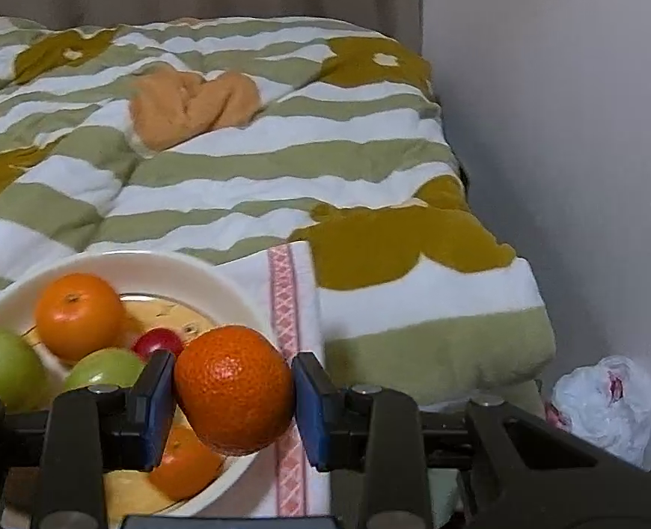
Query: Distance between the white bag located at (603, 396) and the striped green quilt located at (109, 146) please
(in cm)
Result: 75 cm
Query: Distance between the orange mandarin located at (234, 389) and the cream bowl located at (222, 281) please
(in cm)
Result: 22 cm
Query: Distance between the wall located at (634, 71) and the spot at (19, 203) please
(in cm)
Result: 78 cm
Query: Distance between the spot at (233, 298) and the spot at (144, 64) please
(in cm)
Result: 79 cm
Query: Distance between the spot at (482, 417) and the spot at (197, 199) please
(in cm)
Result: 69 cm
Query: Distance between the spot at (266, 59) and the spot at (245, 55) please
(in cm)
Result: 9 cm
